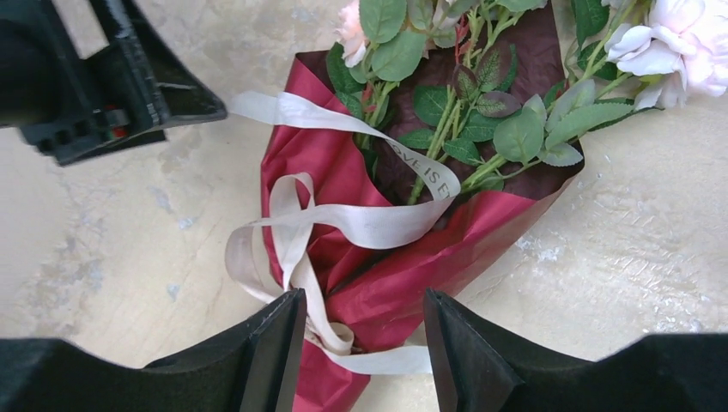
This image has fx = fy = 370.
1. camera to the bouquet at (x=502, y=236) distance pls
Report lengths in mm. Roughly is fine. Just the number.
211
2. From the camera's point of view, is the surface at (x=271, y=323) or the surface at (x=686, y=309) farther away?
surface at (x=686, y=309)
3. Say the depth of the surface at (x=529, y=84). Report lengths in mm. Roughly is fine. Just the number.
275
